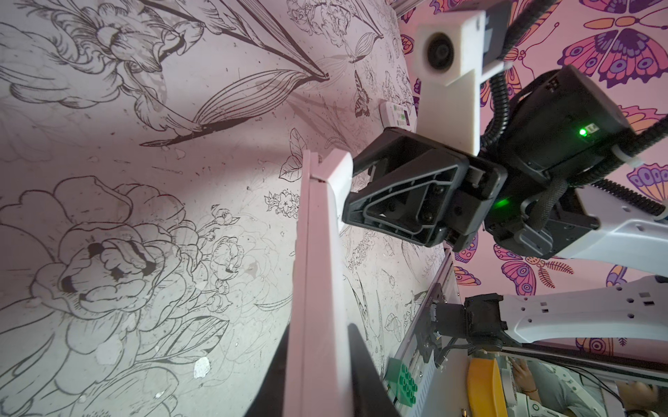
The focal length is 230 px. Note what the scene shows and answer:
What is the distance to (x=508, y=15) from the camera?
0.128 meters

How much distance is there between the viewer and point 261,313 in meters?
0.207

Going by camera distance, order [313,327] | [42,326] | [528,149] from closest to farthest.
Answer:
[313,327], [42,326], [528,149]

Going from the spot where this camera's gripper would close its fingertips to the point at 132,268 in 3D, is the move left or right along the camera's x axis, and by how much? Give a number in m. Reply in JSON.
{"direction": "left", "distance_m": 0.115}

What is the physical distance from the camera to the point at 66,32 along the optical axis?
0.446 ft

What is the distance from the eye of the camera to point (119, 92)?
0.497 ft

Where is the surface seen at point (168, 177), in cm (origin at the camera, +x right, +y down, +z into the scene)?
(-10.8, -1.7, 16.7)

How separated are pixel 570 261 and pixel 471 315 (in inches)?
15.41

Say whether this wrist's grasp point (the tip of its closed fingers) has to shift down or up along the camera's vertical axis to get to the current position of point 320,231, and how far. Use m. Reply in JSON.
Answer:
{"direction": "up", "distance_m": 0.041}

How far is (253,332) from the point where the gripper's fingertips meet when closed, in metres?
0.129

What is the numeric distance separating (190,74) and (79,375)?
0.195 meters

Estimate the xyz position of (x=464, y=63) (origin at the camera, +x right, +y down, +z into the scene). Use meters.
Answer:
(0.081, -0.074, 0.131)

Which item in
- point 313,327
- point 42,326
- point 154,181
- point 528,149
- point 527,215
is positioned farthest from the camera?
point 527,215

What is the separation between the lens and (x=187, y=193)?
17.4cm

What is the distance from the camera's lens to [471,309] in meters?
0.463

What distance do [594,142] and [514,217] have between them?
0.257 ft

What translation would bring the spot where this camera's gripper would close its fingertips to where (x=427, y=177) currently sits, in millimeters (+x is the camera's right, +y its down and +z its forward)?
(70, -67, 59)

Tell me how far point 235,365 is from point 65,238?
0.135m

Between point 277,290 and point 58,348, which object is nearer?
point 58,348

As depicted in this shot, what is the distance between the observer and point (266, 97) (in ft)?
0.816

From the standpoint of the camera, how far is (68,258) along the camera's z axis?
0.124 metres

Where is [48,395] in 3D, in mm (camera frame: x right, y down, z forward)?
(-131, 87, 112)

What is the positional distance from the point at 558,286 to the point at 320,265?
2.853ft

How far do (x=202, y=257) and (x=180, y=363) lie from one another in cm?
6.5

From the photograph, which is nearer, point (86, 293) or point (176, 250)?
point (86, 293)

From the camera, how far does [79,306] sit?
12.5 cm

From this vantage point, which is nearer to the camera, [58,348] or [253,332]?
[58,348]
